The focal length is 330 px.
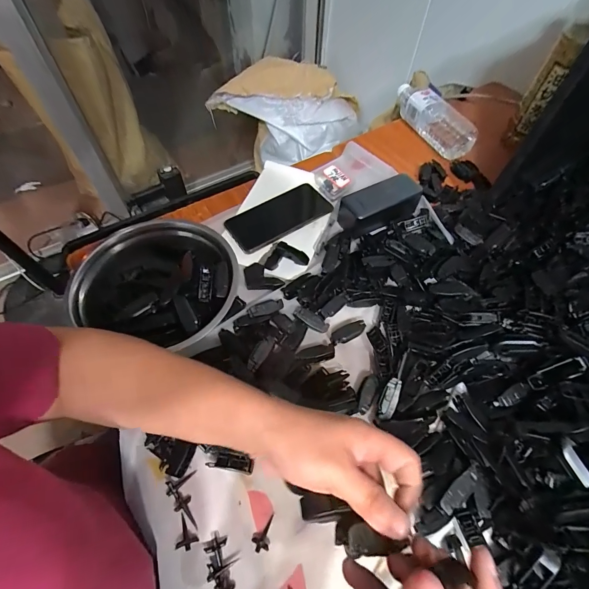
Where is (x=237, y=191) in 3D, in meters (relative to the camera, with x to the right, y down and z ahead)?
(-0.100, -0.182, 0.582)

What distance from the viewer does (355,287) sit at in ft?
1.476

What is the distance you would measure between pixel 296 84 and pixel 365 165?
66.1 cm

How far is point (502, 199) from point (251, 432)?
0.495 metres

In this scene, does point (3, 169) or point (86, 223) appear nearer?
point (86, 223)

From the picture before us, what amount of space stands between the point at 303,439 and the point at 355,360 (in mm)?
215

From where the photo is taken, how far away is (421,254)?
0.460 m

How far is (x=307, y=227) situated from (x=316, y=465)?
384 mm

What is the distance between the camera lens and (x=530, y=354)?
0.373 meters

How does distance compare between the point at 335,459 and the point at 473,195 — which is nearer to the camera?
the point at 335,459

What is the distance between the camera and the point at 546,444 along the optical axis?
12.84 inches

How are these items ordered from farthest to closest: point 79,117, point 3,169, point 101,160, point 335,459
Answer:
point 3,169, point 101,160, point 79,117, point 335,459

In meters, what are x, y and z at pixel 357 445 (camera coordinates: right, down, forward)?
(0.042, 0.101, 0.221)

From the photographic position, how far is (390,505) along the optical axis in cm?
20.1

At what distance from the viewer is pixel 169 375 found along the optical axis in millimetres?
264

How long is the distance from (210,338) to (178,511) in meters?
0.184

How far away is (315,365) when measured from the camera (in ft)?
1.347

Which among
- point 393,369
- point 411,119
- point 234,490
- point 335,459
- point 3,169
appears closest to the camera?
point 335,459

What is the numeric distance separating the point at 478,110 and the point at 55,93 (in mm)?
1174

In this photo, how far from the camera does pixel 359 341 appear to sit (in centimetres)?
42.9

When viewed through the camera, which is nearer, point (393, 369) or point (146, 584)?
point (146, 584)

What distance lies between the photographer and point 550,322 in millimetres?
377

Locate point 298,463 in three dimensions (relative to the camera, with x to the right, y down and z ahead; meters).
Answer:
(0.002, 0.109, 0.213)
